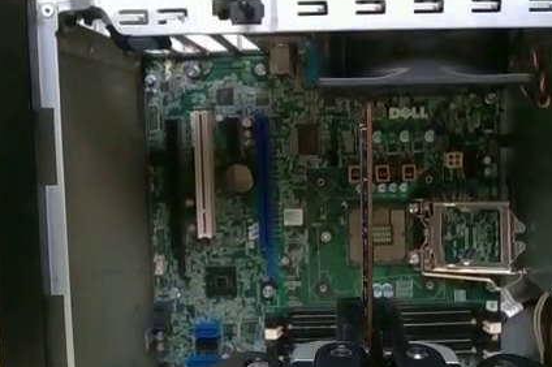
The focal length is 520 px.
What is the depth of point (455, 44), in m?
0.21
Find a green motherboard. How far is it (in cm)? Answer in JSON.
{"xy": [274, 247], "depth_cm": 35.9}
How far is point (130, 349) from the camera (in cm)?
32.4
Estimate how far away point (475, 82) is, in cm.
21.2
